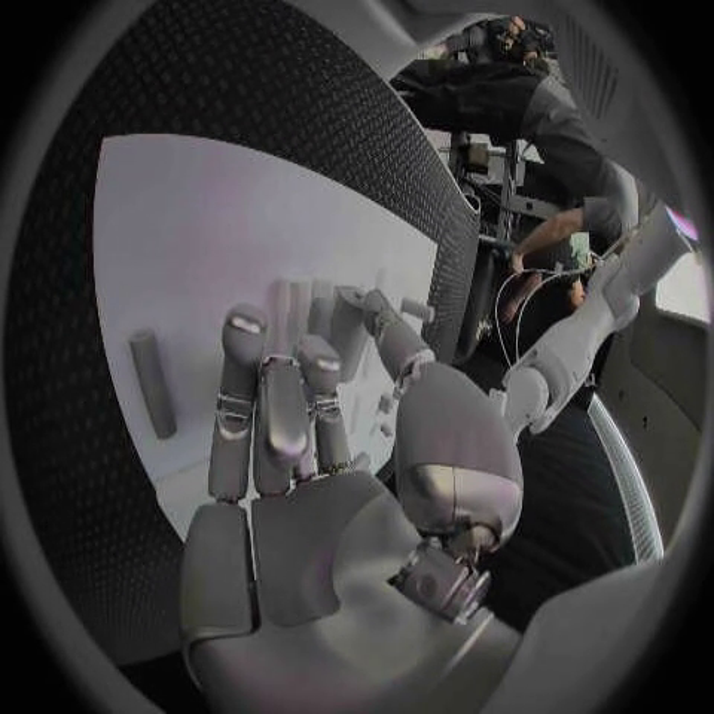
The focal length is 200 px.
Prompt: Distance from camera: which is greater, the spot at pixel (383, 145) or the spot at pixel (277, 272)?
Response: The spot at pixel (383, 145)

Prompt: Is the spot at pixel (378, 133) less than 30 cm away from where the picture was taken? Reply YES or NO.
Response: YES

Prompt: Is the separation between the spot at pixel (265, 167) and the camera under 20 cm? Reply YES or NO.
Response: YES

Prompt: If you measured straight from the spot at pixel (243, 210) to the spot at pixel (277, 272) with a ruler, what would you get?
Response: 4.0 cm

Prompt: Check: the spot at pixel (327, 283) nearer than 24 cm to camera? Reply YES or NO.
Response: YES

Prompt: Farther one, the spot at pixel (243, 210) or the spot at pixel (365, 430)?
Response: The spot at pixel (365, 430)

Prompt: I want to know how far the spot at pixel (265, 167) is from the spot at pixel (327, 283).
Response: 8.5 cm

